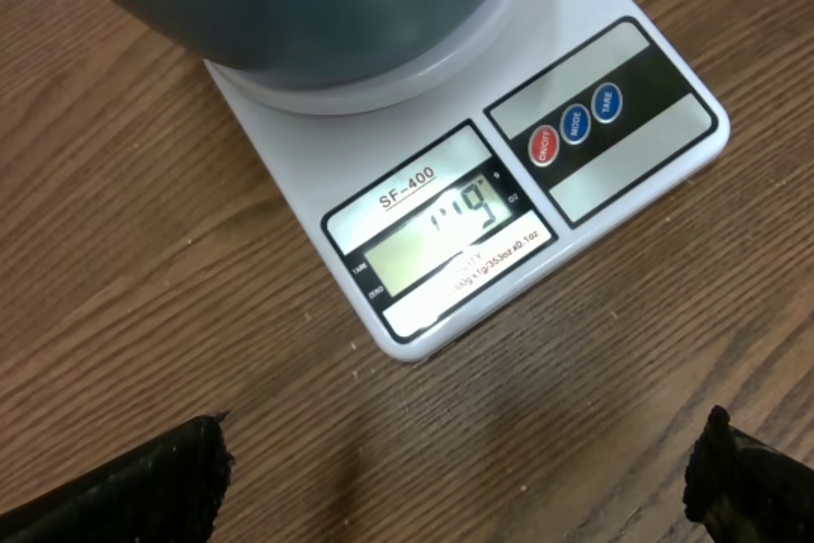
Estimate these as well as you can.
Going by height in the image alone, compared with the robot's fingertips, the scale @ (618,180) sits higher.
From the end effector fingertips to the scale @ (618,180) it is 11.8 centimetres.
